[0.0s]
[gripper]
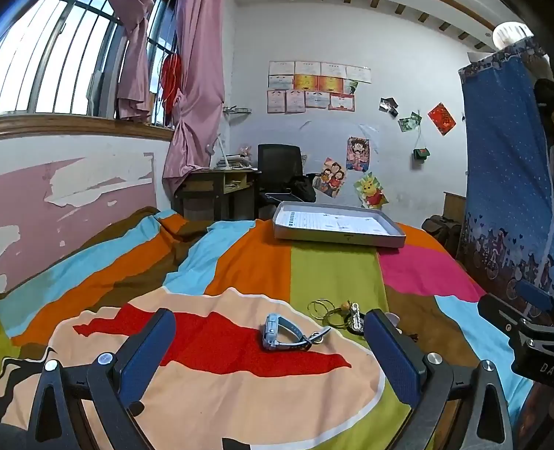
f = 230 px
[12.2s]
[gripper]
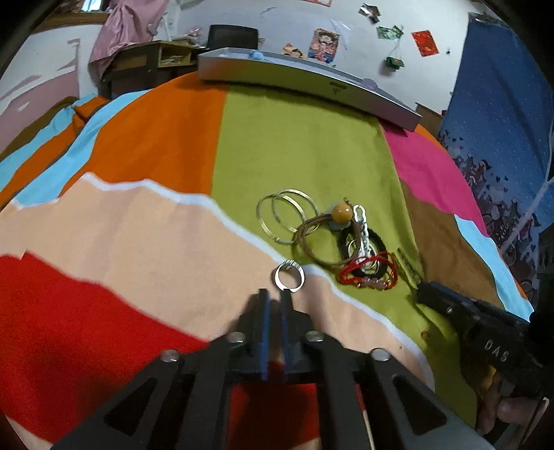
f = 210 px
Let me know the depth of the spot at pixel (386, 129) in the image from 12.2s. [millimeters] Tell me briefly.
253 mm, roughly.

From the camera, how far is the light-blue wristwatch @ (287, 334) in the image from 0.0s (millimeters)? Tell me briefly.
323 mm.

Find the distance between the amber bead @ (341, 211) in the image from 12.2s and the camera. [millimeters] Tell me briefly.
166 mm or so.

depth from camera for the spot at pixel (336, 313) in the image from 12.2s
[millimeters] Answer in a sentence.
It's about 117 mm away.

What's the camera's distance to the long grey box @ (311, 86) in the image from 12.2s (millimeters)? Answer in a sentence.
The depth is 212 mm.

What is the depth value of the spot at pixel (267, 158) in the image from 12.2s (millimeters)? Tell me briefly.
Maybe 180 mm.

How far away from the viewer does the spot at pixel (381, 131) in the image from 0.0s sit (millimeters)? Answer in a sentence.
That's 2090 mm.

